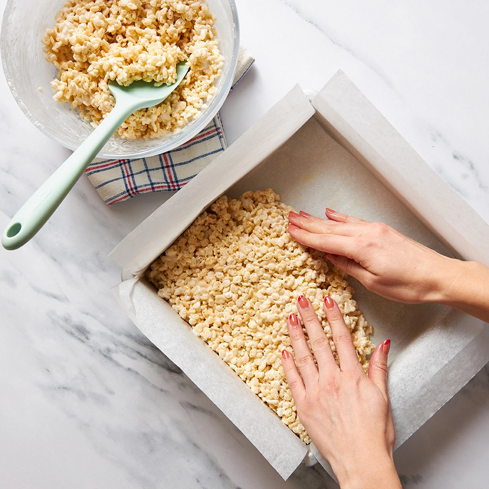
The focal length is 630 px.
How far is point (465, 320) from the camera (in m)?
0.729
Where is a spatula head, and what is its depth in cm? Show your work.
Position in the image: (146, 90)
Edges: (115, 99), (184, 77)
Apparent size = √((184 - 115)² + (99 - 77)²) = 72 px
Actual size ≈ 7.9 cm
Distance from the camera = focal length × actual size / apparent size = 630 × 7.9 / 72 = 69.1 cm
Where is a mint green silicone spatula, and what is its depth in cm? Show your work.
Position in the image: (83, 158)
Edges: (3, 245), (179, 63)
Apparent size = √((179 - 3)² + (245 - 63)²) = 253 px
Actual size ≈ 25.1 cm
Distance from the camera = focal length × actual size / apparent size = 630 × 25.1 / 253 = 62.5 cm
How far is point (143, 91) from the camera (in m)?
0.698
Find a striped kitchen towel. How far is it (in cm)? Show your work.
Position in the image: (163, 164)
Edges: (104, 199), (253, 60)
Apparent size = √((253 - 104)² + (199 - 60)²) = 204 px
Actual size ≈ 24.8 cm
Distance from the camera = focal length × actual size / apparent size = 630 × 24.8 / 204 = 76.6 cm
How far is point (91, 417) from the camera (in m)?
0.827
